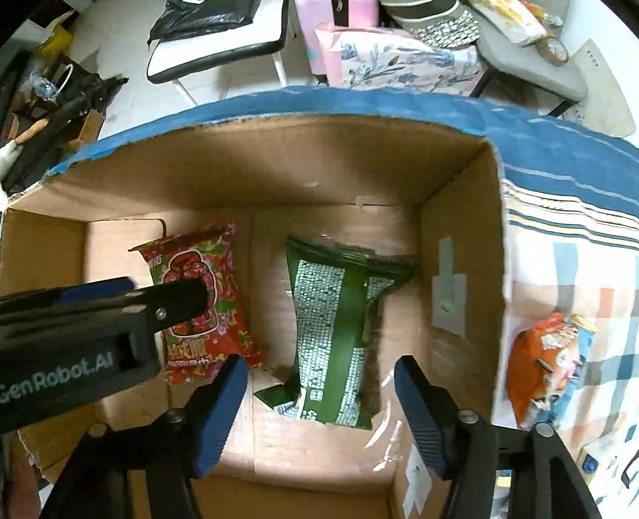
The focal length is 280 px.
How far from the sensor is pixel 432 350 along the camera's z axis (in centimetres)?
15.2

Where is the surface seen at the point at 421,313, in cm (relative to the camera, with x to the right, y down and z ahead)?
(6.8, 3.5, 17.7)

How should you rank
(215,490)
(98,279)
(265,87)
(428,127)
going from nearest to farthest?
(428,127), (215,490), (98,279), (265,87)

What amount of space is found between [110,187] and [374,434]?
25.4cm

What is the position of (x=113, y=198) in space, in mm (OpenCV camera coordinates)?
(-147, -48, 160)

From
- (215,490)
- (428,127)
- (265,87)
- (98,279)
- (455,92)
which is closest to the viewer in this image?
(428,127)

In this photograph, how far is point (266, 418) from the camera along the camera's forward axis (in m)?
0.191

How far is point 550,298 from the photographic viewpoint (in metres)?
0.171

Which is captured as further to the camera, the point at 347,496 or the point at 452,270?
the point at 347,496

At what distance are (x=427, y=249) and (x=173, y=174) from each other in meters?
0.157

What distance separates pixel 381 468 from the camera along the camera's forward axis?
0.177 meters

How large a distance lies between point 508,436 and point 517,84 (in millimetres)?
1425

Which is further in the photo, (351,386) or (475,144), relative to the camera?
(351,386)

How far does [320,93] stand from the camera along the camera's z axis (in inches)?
8.49

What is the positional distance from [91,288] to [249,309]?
0.112 metres

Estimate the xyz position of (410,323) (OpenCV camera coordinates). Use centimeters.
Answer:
(6.3, 4.3, 18.4)

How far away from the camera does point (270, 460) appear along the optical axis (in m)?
0.187

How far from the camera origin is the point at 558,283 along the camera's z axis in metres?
0.170

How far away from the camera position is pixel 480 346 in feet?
0.321

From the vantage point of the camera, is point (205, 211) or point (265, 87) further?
point (265, 87)

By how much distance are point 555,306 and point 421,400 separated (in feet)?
0.604

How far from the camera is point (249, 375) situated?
19.5 centimetres

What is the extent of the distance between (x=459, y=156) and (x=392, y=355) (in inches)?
5.42
